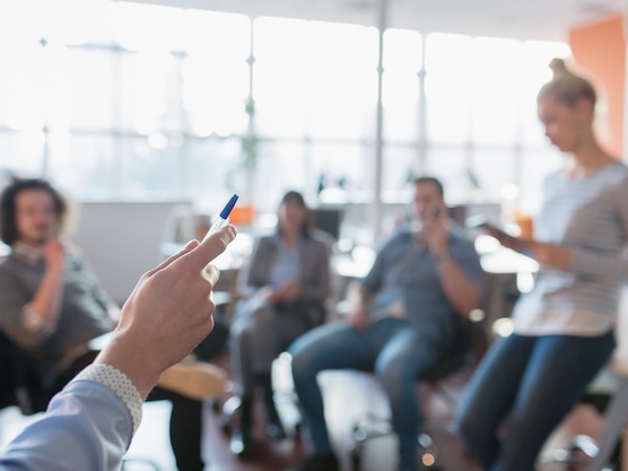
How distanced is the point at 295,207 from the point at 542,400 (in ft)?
5.37

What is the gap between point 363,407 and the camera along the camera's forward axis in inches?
136

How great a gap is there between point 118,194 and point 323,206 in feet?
10.5

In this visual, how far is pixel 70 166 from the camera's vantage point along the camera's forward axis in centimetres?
730

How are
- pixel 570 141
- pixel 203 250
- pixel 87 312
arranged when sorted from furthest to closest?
1. pixel 87 312
2. pixel 570 141
3. pixel 203 250

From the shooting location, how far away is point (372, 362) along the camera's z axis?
2.59 meters

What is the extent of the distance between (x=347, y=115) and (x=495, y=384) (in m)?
7.02

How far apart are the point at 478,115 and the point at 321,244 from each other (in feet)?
23.3

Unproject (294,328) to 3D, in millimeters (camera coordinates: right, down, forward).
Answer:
(-87, 405, 2890)

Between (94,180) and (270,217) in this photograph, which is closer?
(270,217)

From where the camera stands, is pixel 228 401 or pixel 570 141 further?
pixel 228 401

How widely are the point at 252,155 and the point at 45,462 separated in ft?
20.6

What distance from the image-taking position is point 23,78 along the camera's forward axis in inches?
216

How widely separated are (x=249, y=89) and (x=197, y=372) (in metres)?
4.71

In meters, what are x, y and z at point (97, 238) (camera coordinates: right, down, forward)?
(-2.00, 0.03, 6.08)

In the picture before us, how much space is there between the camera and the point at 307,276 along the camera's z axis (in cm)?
308

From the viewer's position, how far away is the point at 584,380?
5.87ft

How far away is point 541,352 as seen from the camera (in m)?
1.82

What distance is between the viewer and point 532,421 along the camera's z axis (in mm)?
1773

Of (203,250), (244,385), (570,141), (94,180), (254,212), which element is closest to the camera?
(203,250)

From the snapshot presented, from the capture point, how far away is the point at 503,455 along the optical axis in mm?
1824

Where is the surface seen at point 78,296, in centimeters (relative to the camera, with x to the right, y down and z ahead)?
(-84, 22, 235)

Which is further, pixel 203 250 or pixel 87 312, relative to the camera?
pixel 87 312
